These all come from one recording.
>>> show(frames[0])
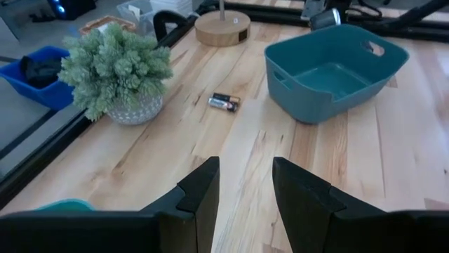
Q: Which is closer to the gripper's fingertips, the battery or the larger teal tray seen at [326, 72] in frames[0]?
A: the battery
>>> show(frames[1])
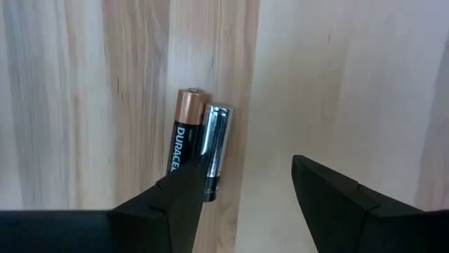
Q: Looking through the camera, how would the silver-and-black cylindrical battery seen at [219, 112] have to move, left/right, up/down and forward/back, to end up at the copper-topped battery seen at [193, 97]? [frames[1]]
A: left 1.2 centimetres, up 0.7 centimetres, forward 0.4 centimetres
